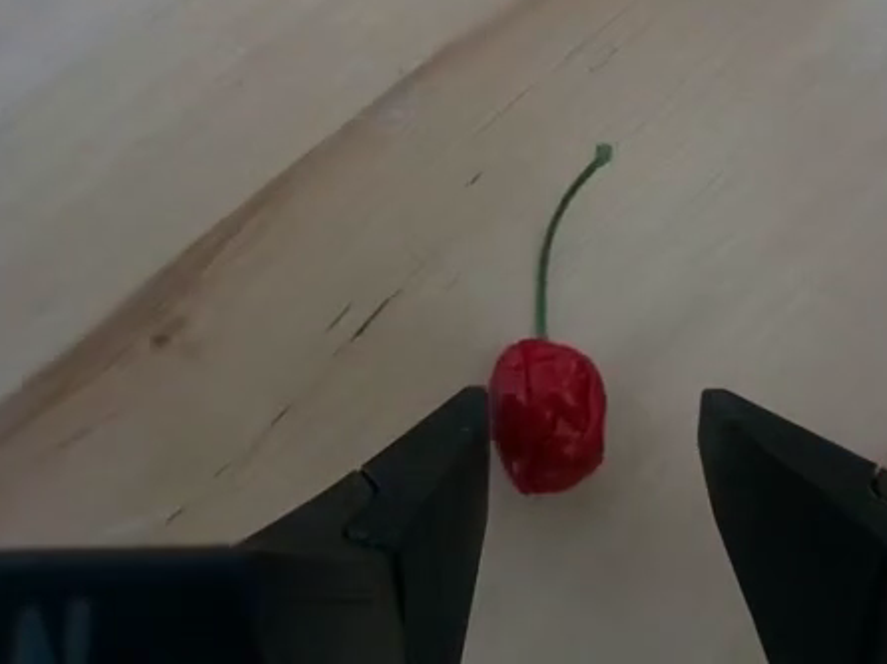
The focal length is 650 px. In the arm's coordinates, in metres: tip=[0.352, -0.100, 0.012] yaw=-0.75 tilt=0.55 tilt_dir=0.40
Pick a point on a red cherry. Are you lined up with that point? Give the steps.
Red cherry: at (549, 415)
Where the gripper would land: (592, 423)
Offset right in the image ≈ -0.008 m
Offset up in the image ≈ 0.001 m
Image right, in the arm's axes = (cos(yaw), sin(yaw)) = (cos(-0.75), sin(-0.75)) = (0.732, -0.682)
Image up, in the arm's axes = (-sin(yaw), cos(yaw)) = (0.682, 0.732)
Move = offset right · image right + offset up · image up = -0.008 · (0.732, -0.682) + 0.001 · (0.682, 0.732) = (-0.005, 0.006) m
Goal = tip + move = (0.352, -0.100) + (-0.005, 0.006) = (0.347, -0.094) m
Distance to move = √((-0.005)² + 0.006²) = 0.008 m
Lined up (within 0.02 m)? 0.008 < 0.02, so yes
